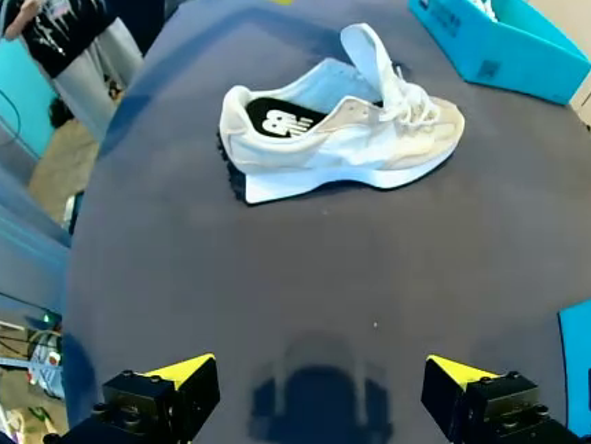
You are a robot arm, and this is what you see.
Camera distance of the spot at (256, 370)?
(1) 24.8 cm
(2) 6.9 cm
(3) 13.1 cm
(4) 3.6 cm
(1) 24.8 cm
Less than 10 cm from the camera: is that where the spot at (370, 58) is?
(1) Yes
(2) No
(2) No
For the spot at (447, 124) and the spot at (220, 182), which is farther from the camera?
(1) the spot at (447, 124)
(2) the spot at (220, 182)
(2) the spot at (220, 182)
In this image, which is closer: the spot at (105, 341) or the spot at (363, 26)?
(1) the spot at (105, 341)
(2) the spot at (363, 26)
(2) the spot at (363, 26)
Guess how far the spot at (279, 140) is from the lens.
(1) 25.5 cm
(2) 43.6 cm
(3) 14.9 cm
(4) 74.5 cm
(1) 25.5 cm
